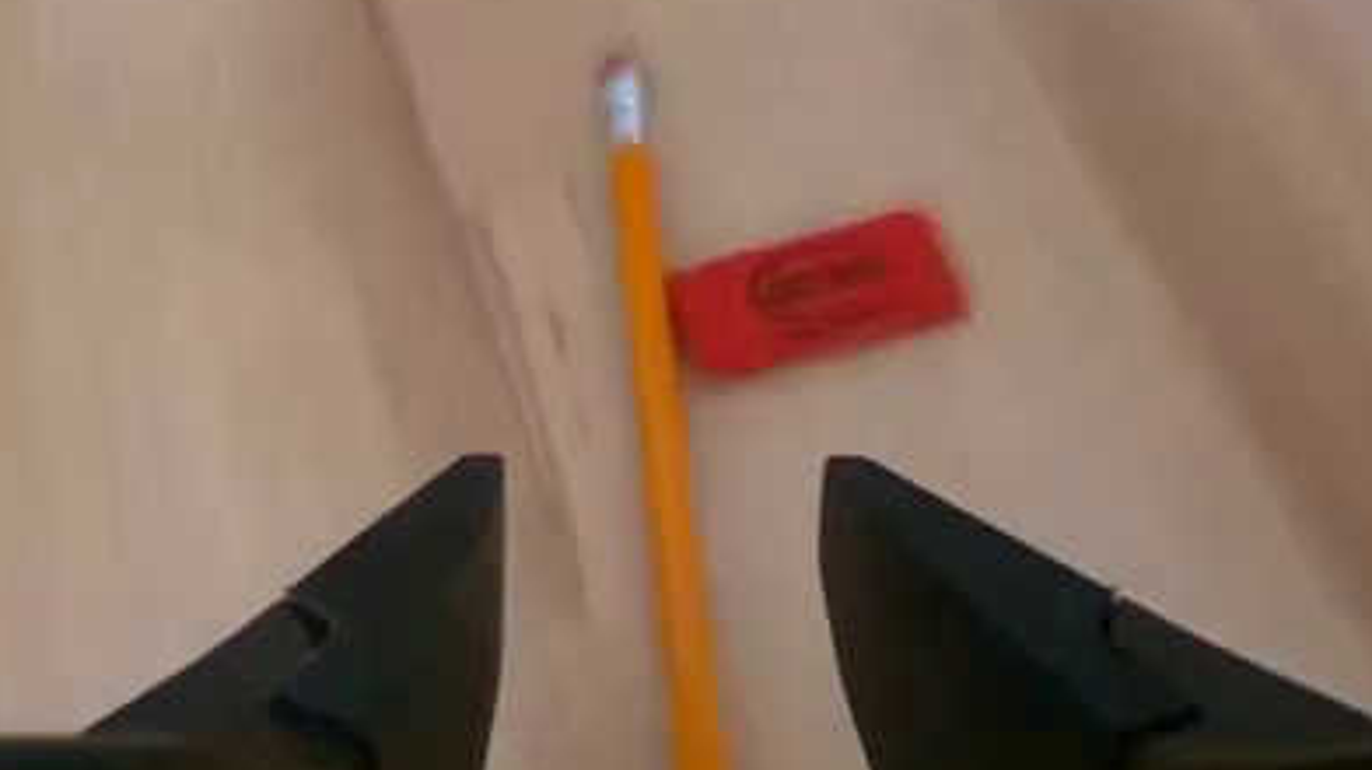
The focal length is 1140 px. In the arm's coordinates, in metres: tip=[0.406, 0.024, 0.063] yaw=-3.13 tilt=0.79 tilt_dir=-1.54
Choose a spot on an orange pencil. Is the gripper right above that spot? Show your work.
Orange pencil: pixel (684, 589)
Where the gripper would land: (654, 619)
Offset right in the image ≈ 0.005 m
Offset up in the image ≈ 0.005 m
Image right, in the arm's axes = (cos(yaw), sin(yaw)) = (cos(-3.13), sin(-3.13)) = (-1.000, -0.012)
Image up, in the arm's axes = (-sin(yaw), cos(yaw)) = (0.012, -1.000)
Move = offset right × image right + offset up × image up = 0.005 × (-1.000, -0.012) + 0.005 × (0.012, -1.000) = (-0.005, -0.005) m
Target = tip + move = (0.406, 0.024) + (-0.005, -0.005) = (0.401, 0.019) m
Length of the move = √((-0.005)² + (-0.005)²) = 0.007 m
Lined up (within 0.02 m)? 0.007 < 0.02, so yes
